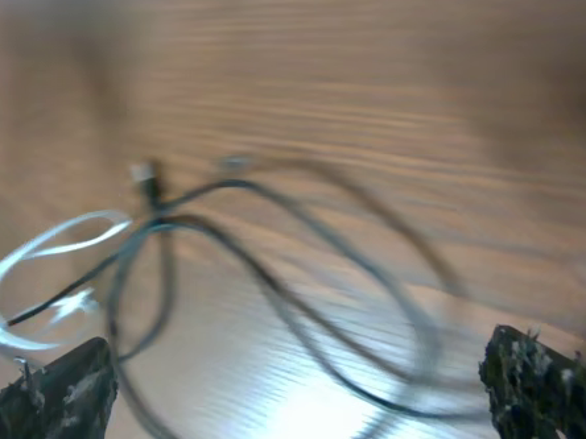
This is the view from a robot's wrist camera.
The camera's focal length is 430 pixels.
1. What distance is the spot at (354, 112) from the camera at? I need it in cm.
About 25.3 cm.
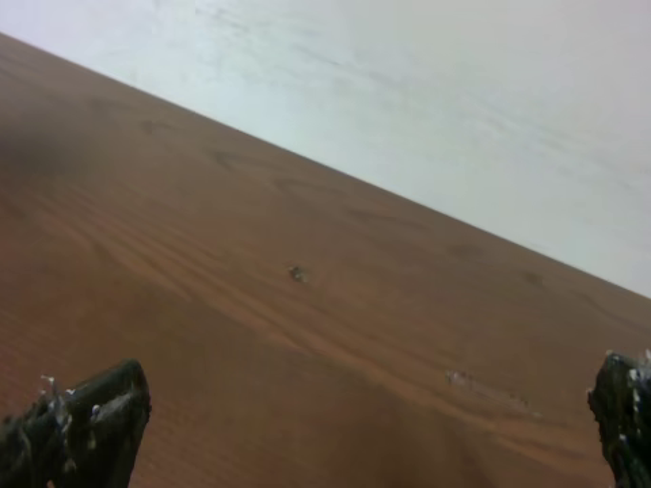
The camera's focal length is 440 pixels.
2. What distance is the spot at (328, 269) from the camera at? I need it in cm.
About 42.8 cm.
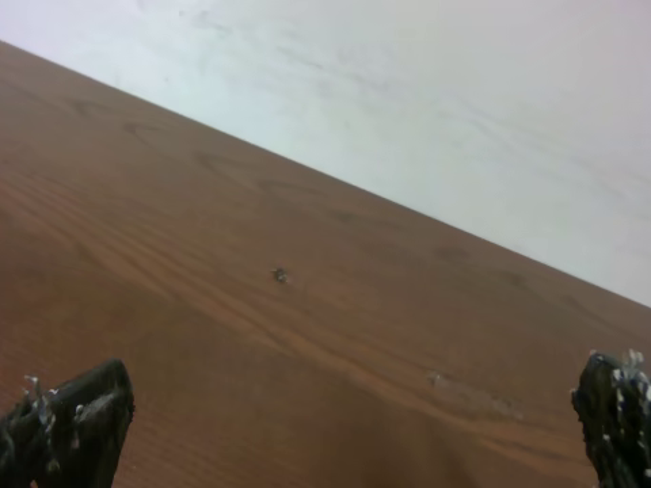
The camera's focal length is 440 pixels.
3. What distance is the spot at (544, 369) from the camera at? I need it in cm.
About 39.2 cm.
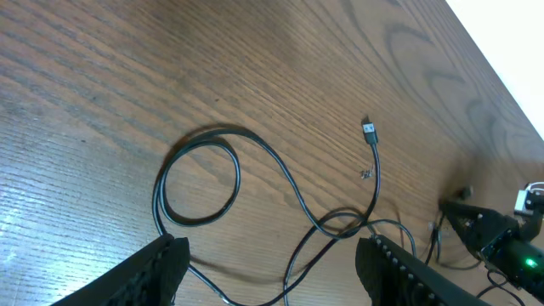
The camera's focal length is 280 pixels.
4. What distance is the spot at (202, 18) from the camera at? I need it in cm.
About 23.4 cm.
